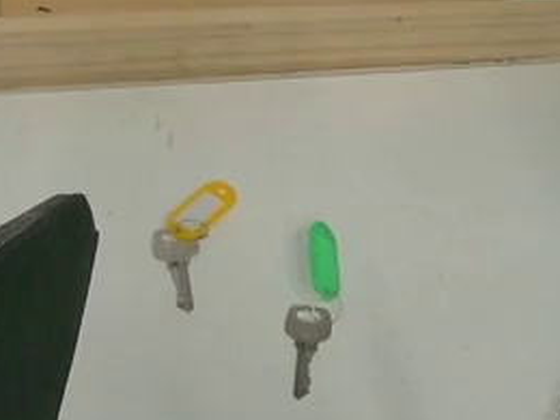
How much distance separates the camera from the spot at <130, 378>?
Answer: Roughly 0.436 meters from the viewpoint.
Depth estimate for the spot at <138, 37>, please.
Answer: Close to 0.510 meters.
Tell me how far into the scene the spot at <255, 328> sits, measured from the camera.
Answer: About 0.460 meters from the camera.
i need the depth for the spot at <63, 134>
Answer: That's 0.515 meters.
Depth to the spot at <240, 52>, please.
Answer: The depth is 0.538 meters.
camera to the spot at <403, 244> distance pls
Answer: The spot at <403, 244> sits about 0.503 meters away.
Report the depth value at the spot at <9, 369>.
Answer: Roughly 0.119 meters from the viewpoint.
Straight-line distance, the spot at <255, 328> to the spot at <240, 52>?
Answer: My estimate is 0.181 meters.
